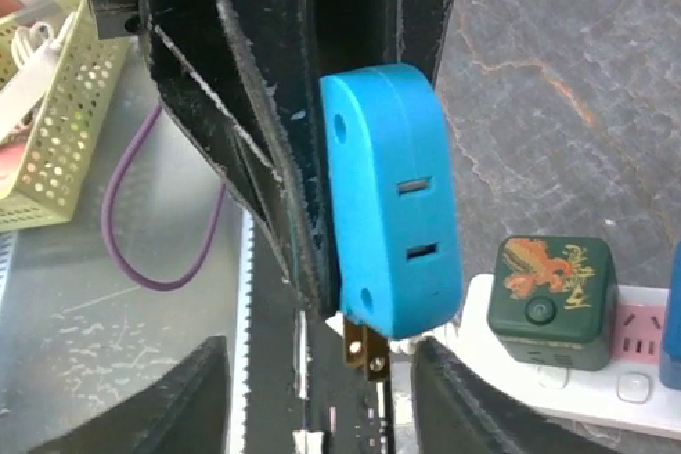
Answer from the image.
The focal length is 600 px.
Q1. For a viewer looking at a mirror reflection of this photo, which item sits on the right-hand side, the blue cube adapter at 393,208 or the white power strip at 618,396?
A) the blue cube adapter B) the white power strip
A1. A

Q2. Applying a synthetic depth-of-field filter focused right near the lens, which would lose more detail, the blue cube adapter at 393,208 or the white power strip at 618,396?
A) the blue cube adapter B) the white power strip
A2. B

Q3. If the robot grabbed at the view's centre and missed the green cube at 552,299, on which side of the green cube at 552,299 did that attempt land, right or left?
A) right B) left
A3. B

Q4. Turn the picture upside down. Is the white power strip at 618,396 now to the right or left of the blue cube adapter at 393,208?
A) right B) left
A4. B

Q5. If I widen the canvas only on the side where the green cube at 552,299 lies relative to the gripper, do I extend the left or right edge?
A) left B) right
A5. B

